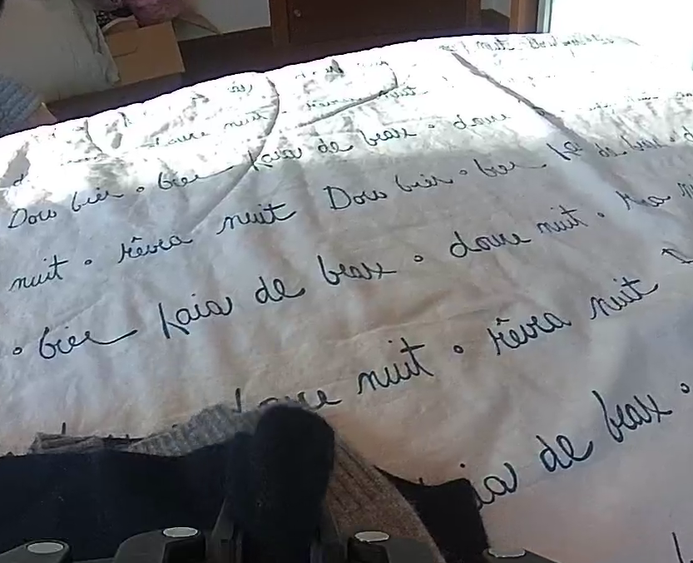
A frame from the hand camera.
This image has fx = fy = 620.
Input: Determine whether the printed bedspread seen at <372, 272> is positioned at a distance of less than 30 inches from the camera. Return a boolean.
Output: True
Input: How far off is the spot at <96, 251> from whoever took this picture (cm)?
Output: Approximately 33 centimetres.
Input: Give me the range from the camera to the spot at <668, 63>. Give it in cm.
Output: I'd say 58 centimetres.
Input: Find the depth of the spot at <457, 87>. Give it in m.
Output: It's 0.49 metres away.
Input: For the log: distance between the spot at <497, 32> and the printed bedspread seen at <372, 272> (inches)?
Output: Close to 93 inches.
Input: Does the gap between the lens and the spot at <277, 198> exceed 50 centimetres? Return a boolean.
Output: False
